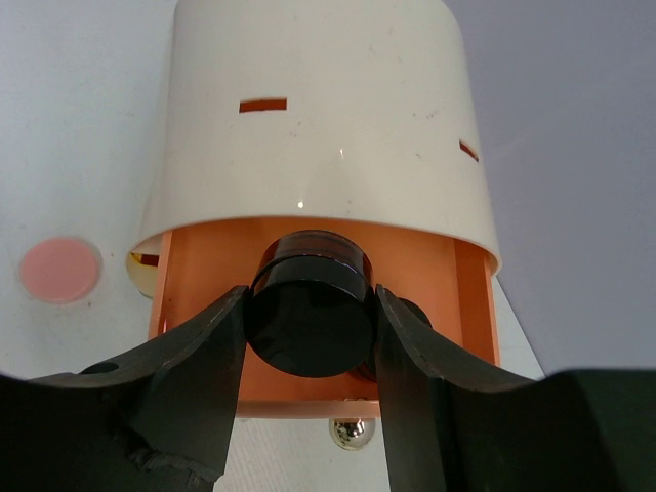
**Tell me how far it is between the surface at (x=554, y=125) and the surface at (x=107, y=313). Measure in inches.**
approx. 17.8 inches

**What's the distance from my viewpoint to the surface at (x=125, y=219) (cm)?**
approx. 37.6 centimetres

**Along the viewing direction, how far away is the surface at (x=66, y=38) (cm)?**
approx. 40.4 centimetres

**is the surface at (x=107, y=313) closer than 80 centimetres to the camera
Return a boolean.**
true

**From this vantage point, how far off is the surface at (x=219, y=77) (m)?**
approx. 0.197 metres

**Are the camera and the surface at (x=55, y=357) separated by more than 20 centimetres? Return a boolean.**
true

